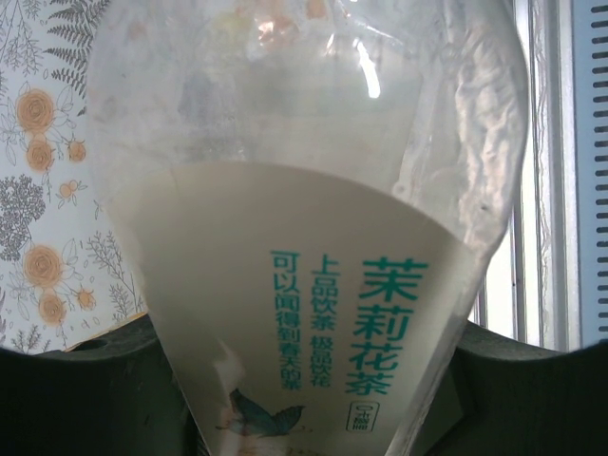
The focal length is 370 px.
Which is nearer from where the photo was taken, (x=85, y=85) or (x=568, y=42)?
(x=568, y=42)

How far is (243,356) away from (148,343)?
0.84 inches

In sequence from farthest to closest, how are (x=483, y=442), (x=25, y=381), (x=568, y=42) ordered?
(x=568, y=42), (x=483, y=442), (x=25, y=381)

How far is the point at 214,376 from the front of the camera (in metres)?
0.086

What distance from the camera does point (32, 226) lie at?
1.162 ft

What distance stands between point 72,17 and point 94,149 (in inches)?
4.86

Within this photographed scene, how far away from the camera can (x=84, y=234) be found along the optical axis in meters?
0.347

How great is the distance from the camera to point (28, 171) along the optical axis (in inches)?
13.84

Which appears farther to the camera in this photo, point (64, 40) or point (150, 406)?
point (64, 40)

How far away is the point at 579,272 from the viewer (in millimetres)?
290

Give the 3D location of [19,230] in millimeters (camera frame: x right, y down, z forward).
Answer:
(-272, 2, 357)

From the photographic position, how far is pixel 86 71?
33.8 cm

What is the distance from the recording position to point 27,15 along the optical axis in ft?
1.122

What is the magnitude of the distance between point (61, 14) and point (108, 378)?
1.307ft

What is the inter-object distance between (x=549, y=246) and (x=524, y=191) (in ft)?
0.157

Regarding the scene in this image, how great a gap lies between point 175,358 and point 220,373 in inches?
0.45

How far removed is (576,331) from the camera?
0.293m

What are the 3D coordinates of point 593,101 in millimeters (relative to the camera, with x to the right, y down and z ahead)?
(224, -98, 282)

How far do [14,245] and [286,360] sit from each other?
39.2 centimetres

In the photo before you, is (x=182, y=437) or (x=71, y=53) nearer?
(x=182, y=437)

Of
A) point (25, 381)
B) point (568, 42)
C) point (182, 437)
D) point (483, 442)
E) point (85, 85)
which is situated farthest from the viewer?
point (85, 85)

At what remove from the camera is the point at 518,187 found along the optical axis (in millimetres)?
294

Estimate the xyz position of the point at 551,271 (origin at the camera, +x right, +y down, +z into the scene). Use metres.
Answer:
(0.200, 0.034, 0.293)
